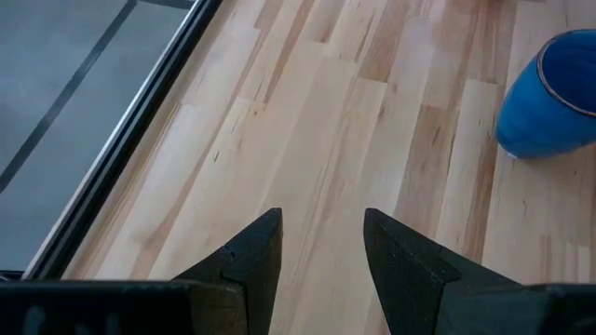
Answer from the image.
Input: For alignment with the blue mug, what lateral step should the arm take? Report lengths in cm. No need to be exact. Number only. Count left as positive.
Output: -19
Input: Report the distance the blue mug lies ahead of the fingertips along the gripper's heading. Report lengths in cm. No need to be exact. Number only.
Output: 15
